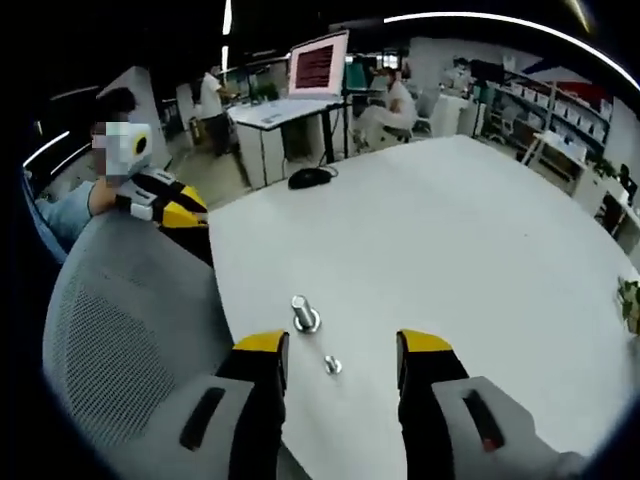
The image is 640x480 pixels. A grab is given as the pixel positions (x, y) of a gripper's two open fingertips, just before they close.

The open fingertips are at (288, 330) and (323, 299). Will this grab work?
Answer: Yes

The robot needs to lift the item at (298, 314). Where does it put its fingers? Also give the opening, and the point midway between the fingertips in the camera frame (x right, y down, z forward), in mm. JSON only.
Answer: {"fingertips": [[287, 299], [324, 324]], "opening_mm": 60, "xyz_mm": [-36, 89, 245]}

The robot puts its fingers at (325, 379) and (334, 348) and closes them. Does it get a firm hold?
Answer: Yes

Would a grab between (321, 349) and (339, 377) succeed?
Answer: No

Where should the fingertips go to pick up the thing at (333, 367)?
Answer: [[317, 368], [346, 355]]

